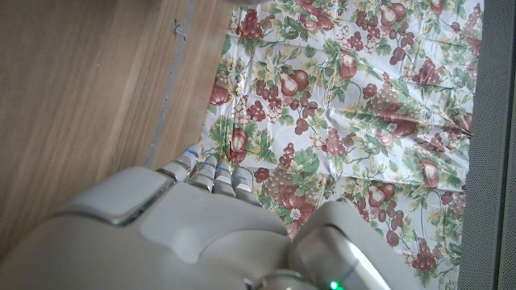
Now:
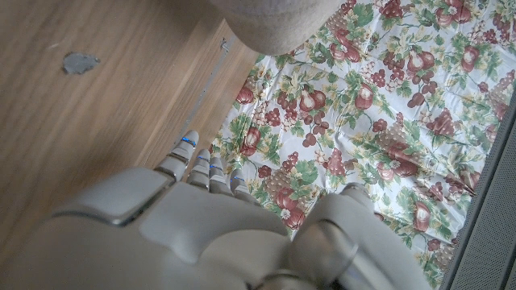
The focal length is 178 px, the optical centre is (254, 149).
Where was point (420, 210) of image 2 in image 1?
[427, 167]
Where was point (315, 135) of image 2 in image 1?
[306, 119]
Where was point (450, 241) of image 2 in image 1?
[461, 189]
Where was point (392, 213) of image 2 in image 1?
[402, 179]
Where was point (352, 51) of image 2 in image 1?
[323, 19]
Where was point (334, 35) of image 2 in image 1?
[300, 6]
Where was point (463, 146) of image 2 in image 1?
[451, 90]
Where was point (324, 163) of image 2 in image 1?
[323, 147]
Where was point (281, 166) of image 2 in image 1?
[279, 163]
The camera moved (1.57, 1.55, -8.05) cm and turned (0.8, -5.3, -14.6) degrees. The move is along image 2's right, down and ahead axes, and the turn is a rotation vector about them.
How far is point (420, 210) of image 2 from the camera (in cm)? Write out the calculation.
Same point in image 1: (427, 167)
Lens distortion: small
With the camera's turn undone = (427, 167) rotated by (-0.8, 5.3, 14.6) degrees = (451, 221)
Parallax in x = 451 - 420 = 31 px
Pixels from centre = 451 - 254 = 197 px
Depth = (focal length · move right - pixels from centre · move ahead) / parallax = (178 · 1.57 - 197 · (-8.05)) / 31 = (279.46 - (-1585.85)) / 31 = 1865.31 / 31 = 60.2 cm
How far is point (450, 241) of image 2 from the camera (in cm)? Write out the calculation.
Same point in image 1: (461, 189)
Lens distortion: small, but non-square pixels can throw off triangulation
Estimated depth ≈ 59.3 cm
